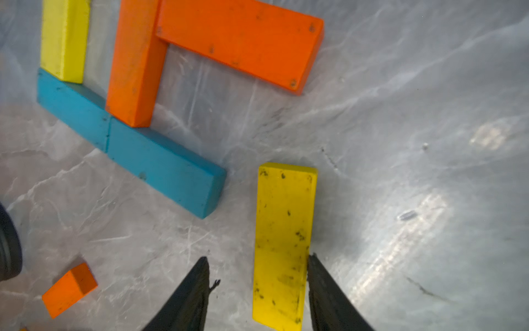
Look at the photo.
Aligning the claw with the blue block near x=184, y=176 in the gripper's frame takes 1.8 in to the left and 1.1 in up.
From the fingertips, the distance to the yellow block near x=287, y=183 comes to 1.7 in.
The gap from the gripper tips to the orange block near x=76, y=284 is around 8.4 in.
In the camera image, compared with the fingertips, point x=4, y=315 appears lower.
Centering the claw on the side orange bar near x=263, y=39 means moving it 0.0 in to the right and 3.8 in up.
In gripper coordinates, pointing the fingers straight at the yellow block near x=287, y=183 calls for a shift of 0.5 in to the right and 1.4 in up.
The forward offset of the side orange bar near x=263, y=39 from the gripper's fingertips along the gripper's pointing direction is 1.6 in.
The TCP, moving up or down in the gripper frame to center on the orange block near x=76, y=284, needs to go 3.8 in down.
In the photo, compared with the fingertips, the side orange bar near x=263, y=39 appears higher.
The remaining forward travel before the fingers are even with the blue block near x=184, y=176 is 1.4 in.
